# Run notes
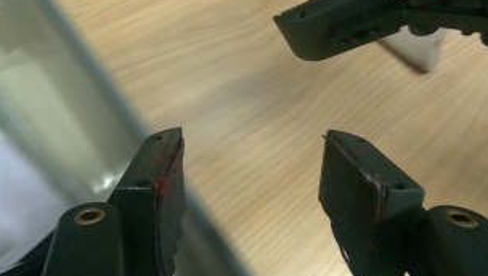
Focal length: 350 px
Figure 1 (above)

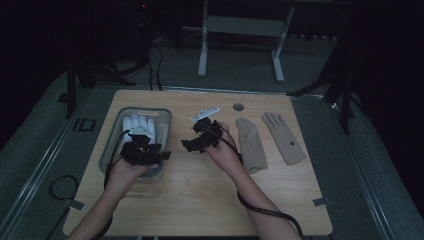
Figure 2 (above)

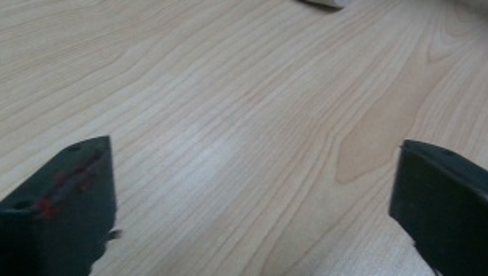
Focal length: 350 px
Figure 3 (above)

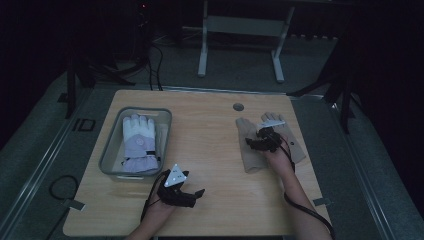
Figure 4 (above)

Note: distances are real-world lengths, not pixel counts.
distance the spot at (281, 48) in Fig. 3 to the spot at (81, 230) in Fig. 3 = 17.0 centimetres
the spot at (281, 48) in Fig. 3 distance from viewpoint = 21.5 centimetres
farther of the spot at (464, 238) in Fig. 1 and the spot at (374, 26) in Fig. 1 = The spot at (374, 26) in Fig. 1
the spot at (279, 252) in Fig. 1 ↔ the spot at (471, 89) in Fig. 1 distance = 26.5 centimetres
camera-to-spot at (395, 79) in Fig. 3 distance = 21.3 centimetres
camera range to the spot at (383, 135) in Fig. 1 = 29.6 centimetres
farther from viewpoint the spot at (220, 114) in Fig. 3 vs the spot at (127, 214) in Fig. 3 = The spot at (220, 114) in Fig. 3
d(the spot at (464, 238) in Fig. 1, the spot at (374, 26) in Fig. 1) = 9.3 centimetres
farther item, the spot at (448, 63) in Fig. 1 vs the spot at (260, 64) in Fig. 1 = The spot at (448, 63) in Fig. 1
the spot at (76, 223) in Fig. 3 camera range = 7.0 centimetres
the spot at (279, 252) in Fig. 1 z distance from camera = 22.6 centimetres
